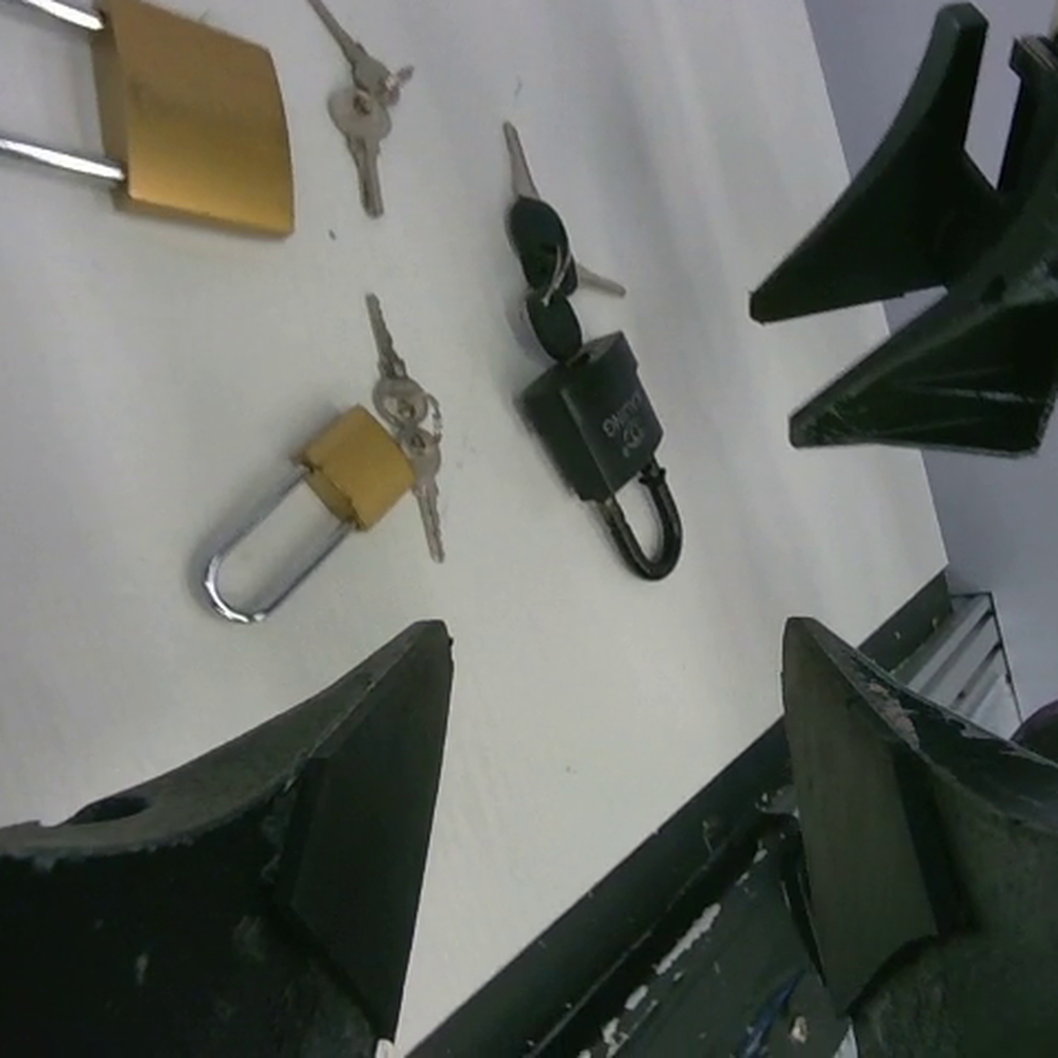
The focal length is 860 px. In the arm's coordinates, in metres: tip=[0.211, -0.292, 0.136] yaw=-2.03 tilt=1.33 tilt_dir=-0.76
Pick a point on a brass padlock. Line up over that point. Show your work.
Brass padlock: at (353, 463)
Spot straight below the gripper: (242, 696)
Error right in the picture ~ 0.016 m
Error up in the picture ~ 0.068 m
Picture right, in the arm's axes = (cos(yaw), sin(yaw)) = (cos(-2.03), sin(-2.03)) = (-0.443, -0.896)
Picture up, in the arm's axes = (-sin(yaw), cos(yaw)) = (0.896, -0.443)
Move = error right * picture right + error up * picture up = 0.016 * (-0.443, -0.896) + 0.068 * (0.896, -0.443) = (0.054, -0.044) m
Target = tip + move = (0.211, -0.292) + (0.054, -0.044) = (0.265, -0.336) m
Length of the move = sqrt(0.054**2 + (-0.044)**2) = 0.070 m
Lined up already (within 0.02 m)? 0.070 >= 0.02, so no
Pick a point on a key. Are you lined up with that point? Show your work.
Key: at (362, 120)
Spot straight below the gripper: (242, 696)
Error right in the picture ~ 0.010 m
Error up in the picture ~ 0.192 m
Picture right, in the arm's axes = (cos(yaw), sin(yaw)) = (cos(-2.03), sin(-2.03)) = (-0.443, -0.896)
Picture up, in the arm's axes = (-sin(yaw), cos(yaw)) = (0.896, -0.443)
Move = error right * picture right + error up * picture up = 0.010 * (-0.443, -0.896) + 0.192 * (0.896, -0.443) = (0.168, -0.094) m
Target = tip + move = (0.211, -0.292) + (0.168, -0.094) = (0.379, -0.386) m
Length of the move = sqrt(0.168**2 + (-0.094)**2) = 0.193 m
Lined up (within 0.02 m)? 0.193 >= 0.02, so no
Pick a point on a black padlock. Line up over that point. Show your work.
Black padlock: at (587, 408)
Spot straight below the gripper: (242, 696)
Error right in the picture ~ 0.102 m
Error up in the picture ~ 0.113 m
Picture right, in the arm's axes = (cos(yaw), sin(yaw)) = (cos(-2.03), sin(-2.03)) = (-0.443, -0.896)
Picture up, in the arm's axes = (-sin(yaw), cos(yaw)) = (0.896, -0.443)
Move = error right * picture right + error up * picture up = 0.102 * (-0.443, -0.896) + 0.113 * (0.896, -0.443) = (0.056, -0.141) m
Target = tip + move = (0.211, -0.292) + (0.056, -0.141) = (0.267, -0.433) m
Length of the move = sqrt(0.056**2 + (-0.141)**2) = 0.152 m
Lined up already (within 0.02 m)? 0.152 >= 0.02, so no
